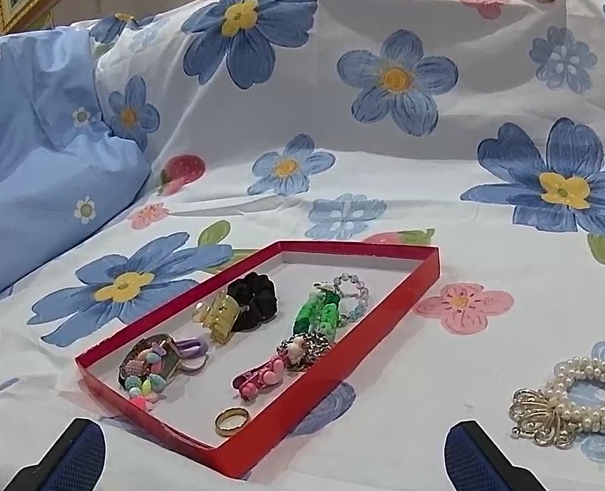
> closer one? the point at (484, 179) / the point at (182, 231)
The point at (484, 179).
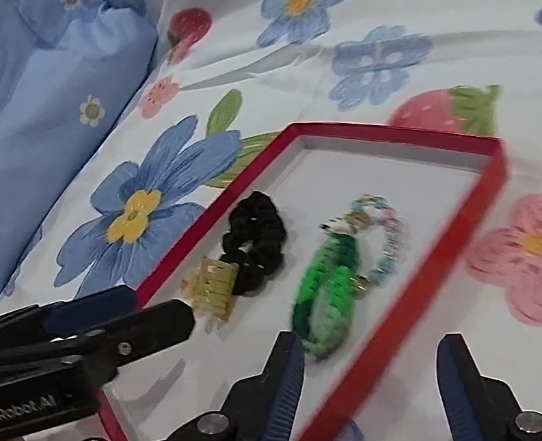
> closer one? the point at (313, 148) / the point at (520, 385)
The point at (520, 385).
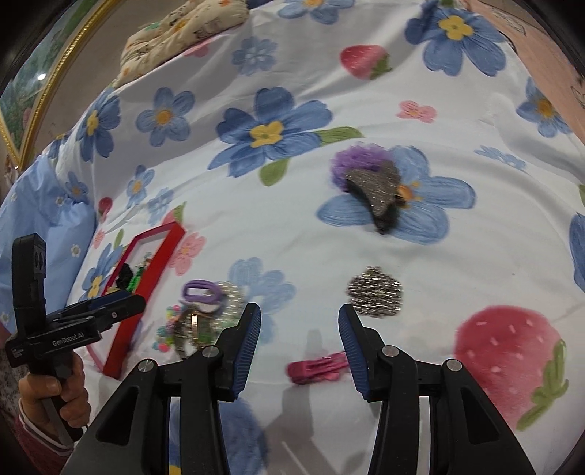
> closer one? the point at (445, 118) / the point at (358, 404)
The point at (358, 404).
